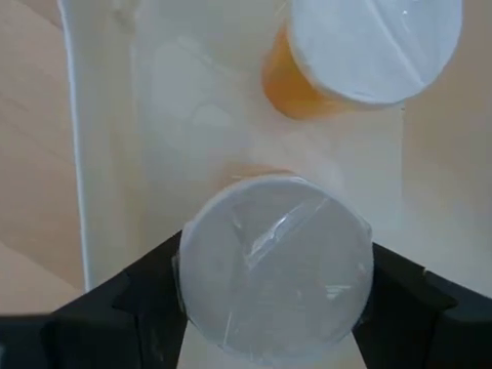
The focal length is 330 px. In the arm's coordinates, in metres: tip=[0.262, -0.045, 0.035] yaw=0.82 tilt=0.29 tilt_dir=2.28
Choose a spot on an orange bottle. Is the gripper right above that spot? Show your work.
Orange bottle: pixel (270, 260)
Going straight down, the gripper lands at: (271, 241)
Gap right in the picture ≈ -0.004 m
Gap up in the picture ≈ 0.004 m
Picture right, in the arm's axes = (cos(yaw), sin(yaw)) = (cos(0.82), sin(0.82)) = (0.682, 0.731)
Picture up, in the arm's axes = (-sin(yaw), cos(yaw)) = (-0.731, 0.682)
Move = gap right × picture right + gap up × picture up = -0.004 × (0.682, 0.731) + 0.004 × (-0.731, 0.682) = (-0.006, 0.000) m
Target = tip + move = (0.262, -0.045) + (-0.006, 0.000) = (0.256, -0.045) m
Distance to move = √((-0.006)² + 0.000²) = 0.006 m
Lined up (within 0.02 m)? 0.006 < 0.02, so yes
